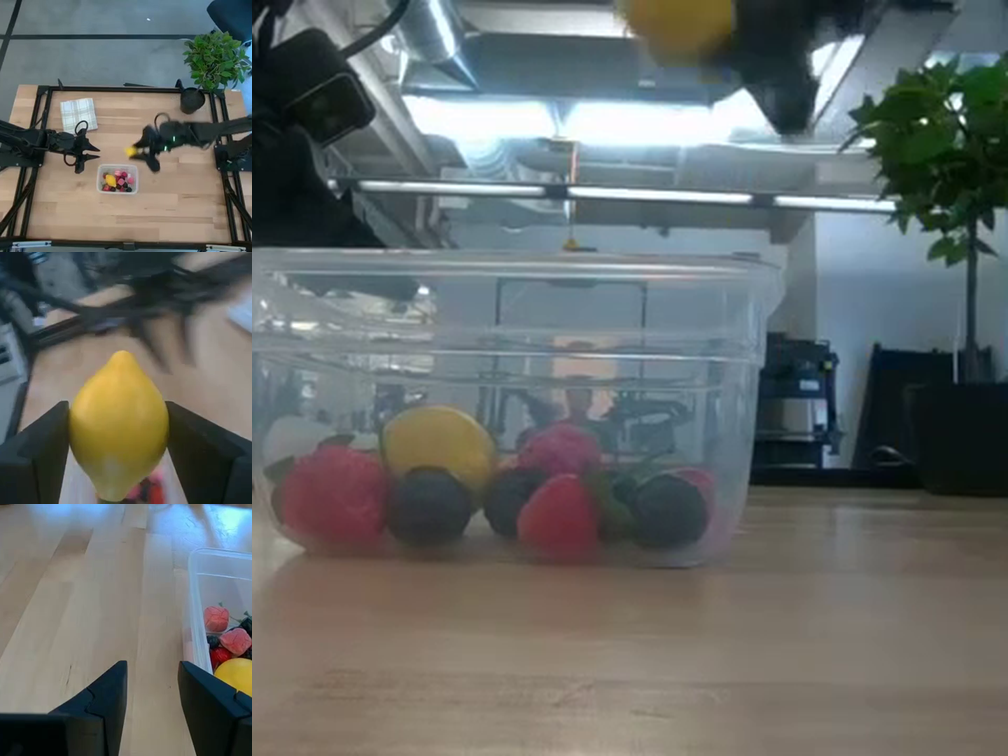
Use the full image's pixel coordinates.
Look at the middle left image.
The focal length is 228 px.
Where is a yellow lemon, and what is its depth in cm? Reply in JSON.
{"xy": [117, 422], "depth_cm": 8.3}
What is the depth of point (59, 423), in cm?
8.4
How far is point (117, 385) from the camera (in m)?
0.087
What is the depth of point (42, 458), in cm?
6.9
